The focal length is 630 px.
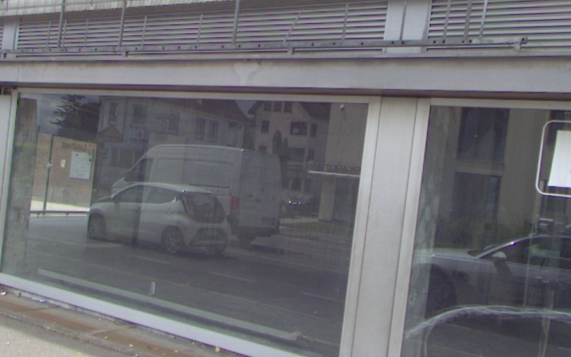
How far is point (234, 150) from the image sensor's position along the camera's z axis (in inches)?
470

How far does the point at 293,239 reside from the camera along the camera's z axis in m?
11.6

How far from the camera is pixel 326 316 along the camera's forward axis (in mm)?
7295

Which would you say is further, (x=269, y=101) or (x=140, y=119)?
(x=140, y=119)

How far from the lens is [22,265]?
757 centimetres

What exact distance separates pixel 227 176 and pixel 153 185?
7.57m

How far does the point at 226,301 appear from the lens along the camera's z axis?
7.48m

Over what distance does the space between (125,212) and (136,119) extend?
1.78 m

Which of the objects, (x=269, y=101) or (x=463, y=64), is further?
(x=269, y=101)

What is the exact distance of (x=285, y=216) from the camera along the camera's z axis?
11.7 m

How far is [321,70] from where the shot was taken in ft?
16.5

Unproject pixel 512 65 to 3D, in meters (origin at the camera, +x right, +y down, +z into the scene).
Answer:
(1.50, -0.72, 4.34)

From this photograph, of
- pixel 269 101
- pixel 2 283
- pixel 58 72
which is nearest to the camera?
pixel 269 101

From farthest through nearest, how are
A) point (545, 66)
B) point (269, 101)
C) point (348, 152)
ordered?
point (348, 152) > point (269, 101) > point (545, 66)

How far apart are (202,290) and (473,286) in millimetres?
6635

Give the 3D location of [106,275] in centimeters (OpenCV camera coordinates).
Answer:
(-243, 126, 838)

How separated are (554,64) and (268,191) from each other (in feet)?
25.7

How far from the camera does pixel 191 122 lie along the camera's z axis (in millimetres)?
12165

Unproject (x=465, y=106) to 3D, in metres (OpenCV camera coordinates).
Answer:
(1.33, -0.51, 4.84)

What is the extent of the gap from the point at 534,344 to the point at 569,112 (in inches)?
154

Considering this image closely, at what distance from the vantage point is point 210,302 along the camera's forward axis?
7319 millimetres

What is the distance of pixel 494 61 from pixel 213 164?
26.6ft

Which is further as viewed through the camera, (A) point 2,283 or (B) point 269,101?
(A) point 2,283
